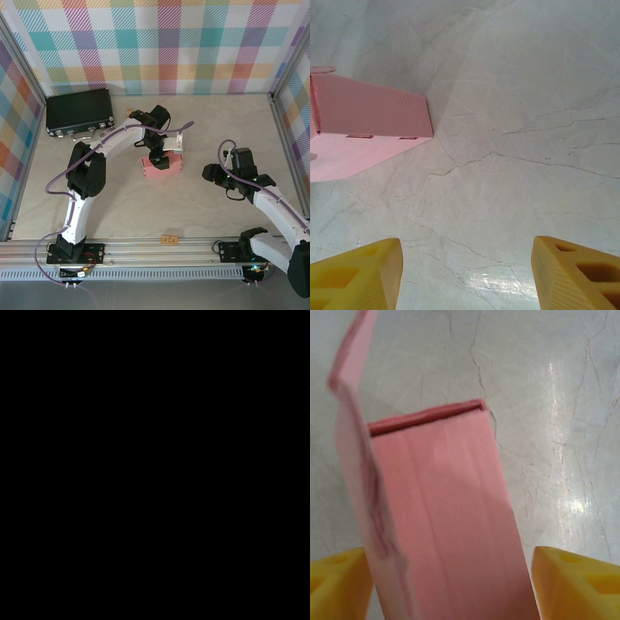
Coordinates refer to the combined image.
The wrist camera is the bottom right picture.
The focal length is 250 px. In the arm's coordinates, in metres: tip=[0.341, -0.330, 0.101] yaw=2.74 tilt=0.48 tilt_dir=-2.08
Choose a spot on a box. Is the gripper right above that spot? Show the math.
Box: at (442, 517)
Spot straight below the gripper: (453, 561)
Gap right in the picture: about -0.005 m
Gap up in the picture: about 0.021 m
Picture right, in the arm's axes = (cos(yaw), sin(yaw)) = (cos(2.74), sin(2.74)) = (-0.920, 0.391)
Picture up, in the arm's axes = (-sin(yaw), cos(yaw)) = (-0.391, -0.920)
Move = gap right * picture right + gap up * picture up = -0.005 * (-0.920, 0.391) + 0.021 * (-0.391, -0.920) = (-0.004, -0.021) m
Target = tip + move = (0.341, -0.330) + (-0.004, -0.021) = (0.337, -0.351) m
Length of the move = sqrt((-0.004)^2 + (-0.021)^2) = 0.021 m
Lined up (within 0.02 m)? 0.021 >= 0.02, so no
